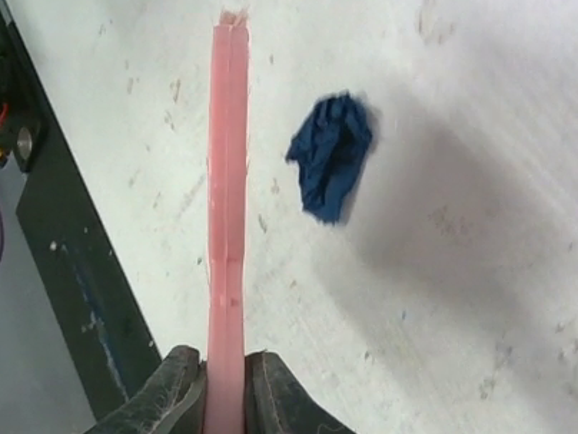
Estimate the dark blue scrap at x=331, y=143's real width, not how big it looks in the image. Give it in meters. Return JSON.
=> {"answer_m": 0.038}
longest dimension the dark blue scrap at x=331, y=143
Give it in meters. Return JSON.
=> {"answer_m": 0.060}
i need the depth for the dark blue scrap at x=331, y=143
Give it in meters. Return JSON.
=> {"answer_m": 0.304}
